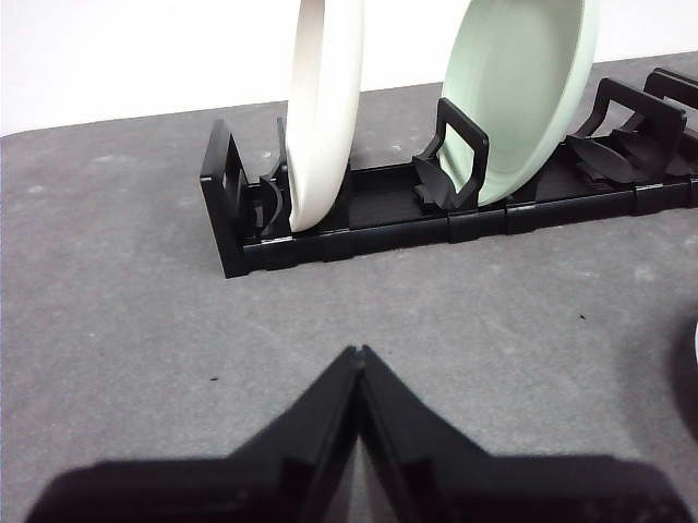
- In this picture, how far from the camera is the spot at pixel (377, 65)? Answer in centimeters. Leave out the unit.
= 71.4
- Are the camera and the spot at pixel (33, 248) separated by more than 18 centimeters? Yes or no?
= Yes.
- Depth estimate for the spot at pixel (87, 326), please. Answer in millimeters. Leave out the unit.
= 322
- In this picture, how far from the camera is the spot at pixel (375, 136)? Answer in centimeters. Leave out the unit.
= 57.4
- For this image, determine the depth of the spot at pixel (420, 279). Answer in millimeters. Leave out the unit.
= 341
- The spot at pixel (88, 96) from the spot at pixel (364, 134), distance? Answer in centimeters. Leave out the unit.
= 39.0
